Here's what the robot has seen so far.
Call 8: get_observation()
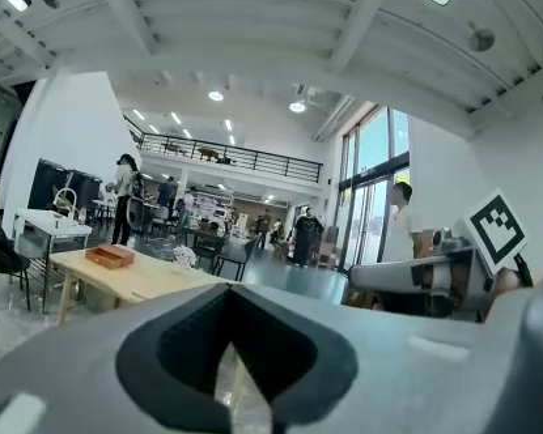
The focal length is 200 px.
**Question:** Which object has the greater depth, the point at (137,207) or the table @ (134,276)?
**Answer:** The point at (137,207)

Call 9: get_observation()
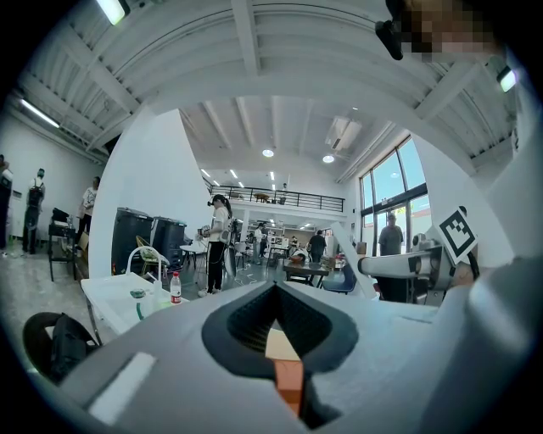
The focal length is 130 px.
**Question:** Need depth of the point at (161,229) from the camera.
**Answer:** 1.97 m

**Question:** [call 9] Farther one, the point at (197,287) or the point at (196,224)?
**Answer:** The point at (196,224)

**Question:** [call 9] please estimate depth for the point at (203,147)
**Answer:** 6.83 m

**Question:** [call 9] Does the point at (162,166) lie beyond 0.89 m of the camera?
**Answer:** Yes

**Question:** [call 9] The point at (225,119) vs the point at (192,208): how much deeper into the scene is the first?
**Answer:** 1.62 m

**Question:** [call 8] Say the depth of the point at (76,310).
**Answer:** 1.24 m

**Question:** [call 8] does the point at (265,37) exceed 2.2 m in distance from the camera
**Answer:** No

